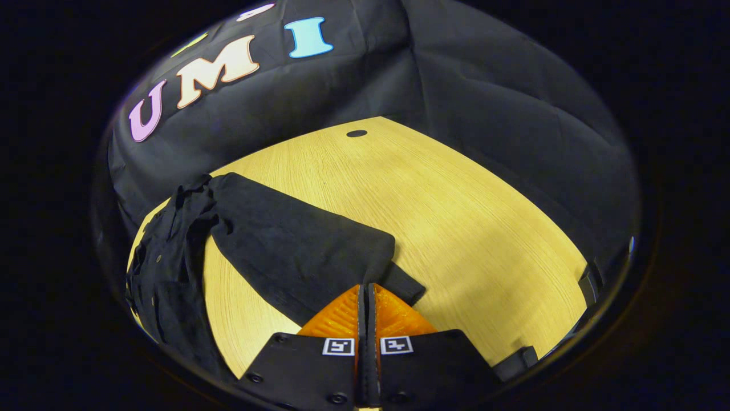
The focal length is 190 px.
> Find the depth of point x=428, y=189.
Roughly 236 mm from the viewpoint.
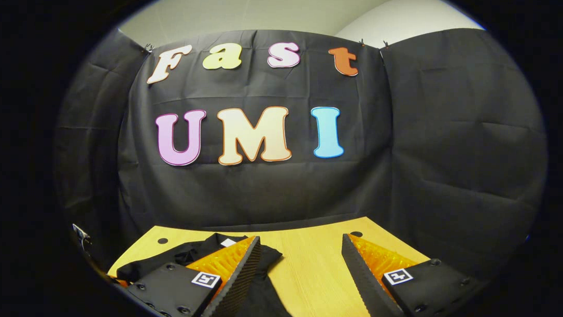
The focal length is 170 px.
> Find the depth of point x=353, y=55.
Roughly 892 mm from the viewpoint.
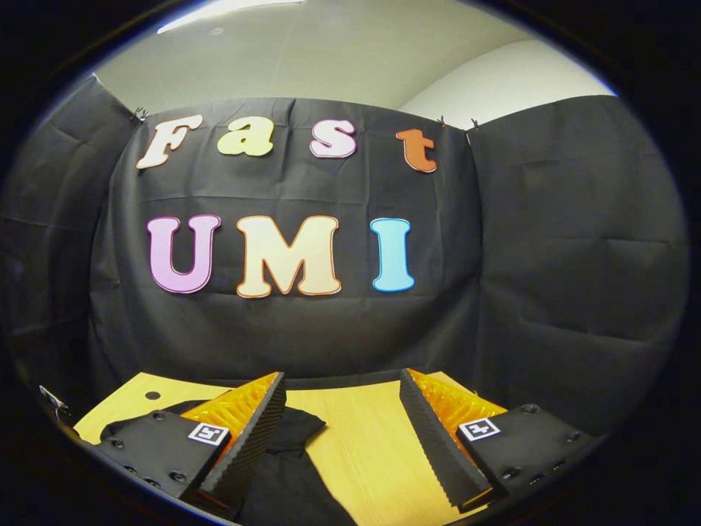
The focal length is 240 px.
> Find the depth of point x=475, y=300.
Roughly 970 mm from the viewpoint.
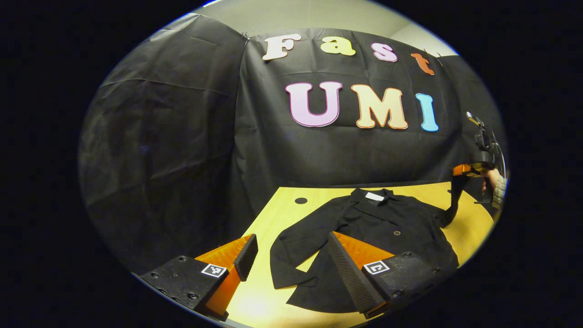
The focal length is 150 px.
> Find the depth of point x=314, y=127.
Roughly 708 mm from the viewpoint.
